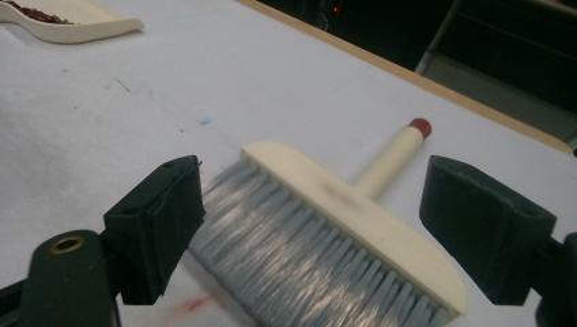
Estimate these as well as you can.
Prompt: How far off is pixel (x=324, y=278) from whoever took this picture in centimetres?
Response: 15.6 centimetres.

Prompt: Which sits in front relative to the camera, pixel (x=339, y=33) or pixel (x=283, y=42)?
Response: Pixel (x=283, y=42).

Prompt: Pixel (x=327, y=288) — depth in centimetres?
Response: 15.3 centimetres.

